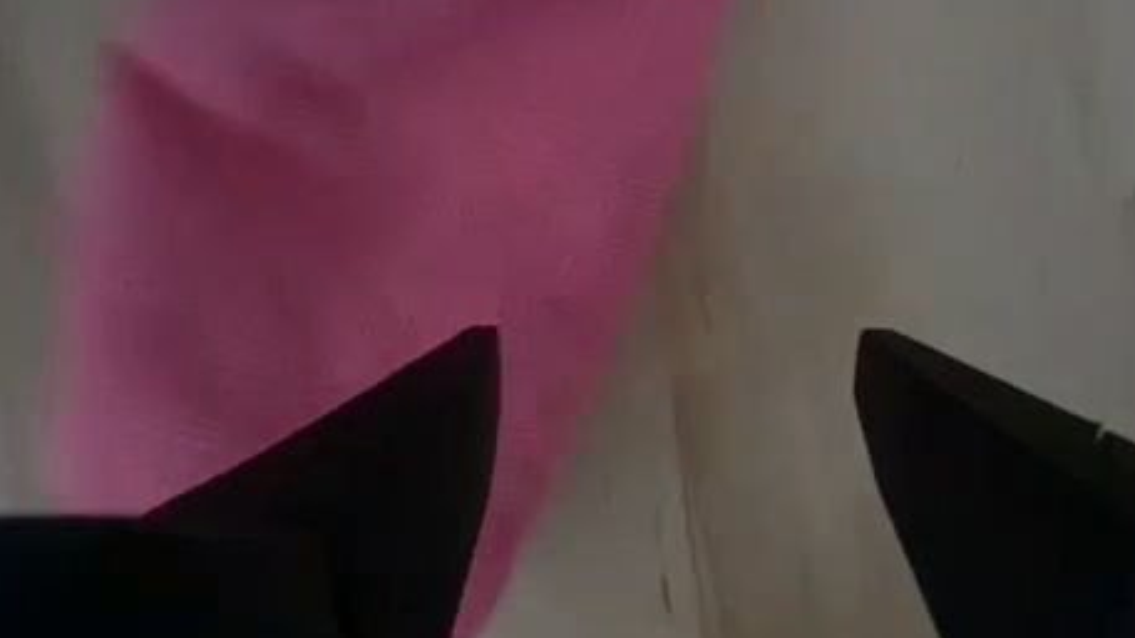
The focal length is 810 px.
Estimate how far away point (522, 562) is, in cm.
16.5
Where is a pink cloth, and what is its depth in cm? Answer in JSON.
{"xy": [398, 130], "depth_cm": 15.3}
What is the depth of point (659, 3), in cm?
14.9
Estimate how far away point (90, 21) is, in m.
0.154
